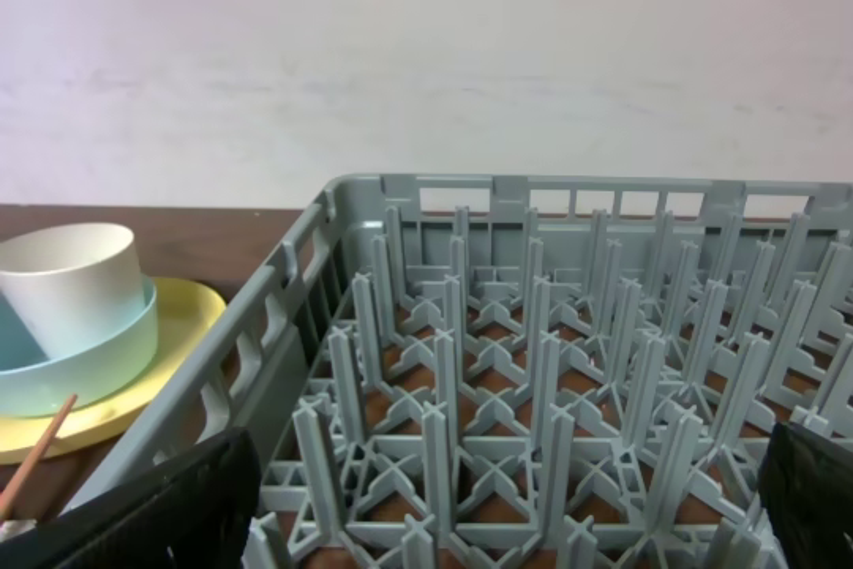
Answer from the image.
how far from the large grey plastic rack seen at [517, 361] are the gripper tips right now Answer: 27.7 cm
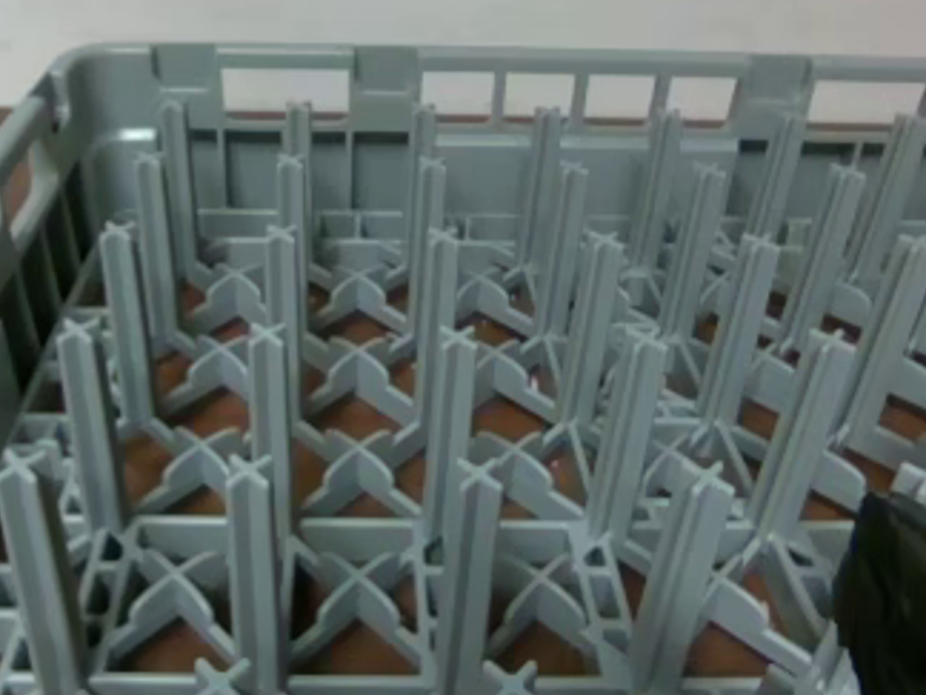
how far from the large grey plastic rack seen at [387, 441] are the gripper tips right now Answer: 23.4 cm
